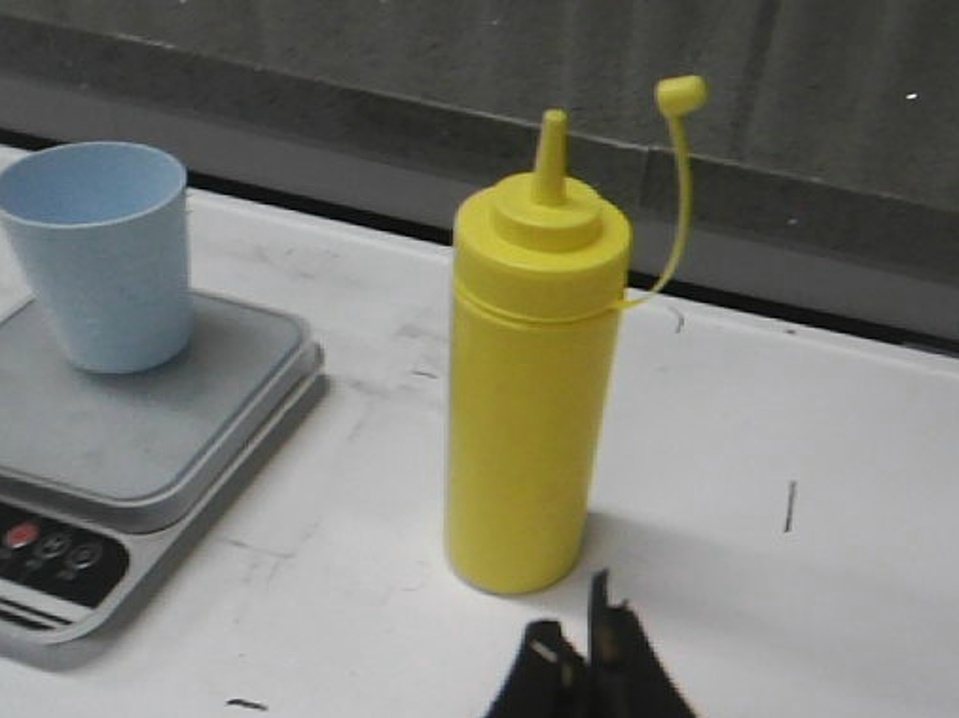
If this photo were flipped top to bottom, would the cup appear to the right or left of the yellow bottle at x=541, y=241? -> left
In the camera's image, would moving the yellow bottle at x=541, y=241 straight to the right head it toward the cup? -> no
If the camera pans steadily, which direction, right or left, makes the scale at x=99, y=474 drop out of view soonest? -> right
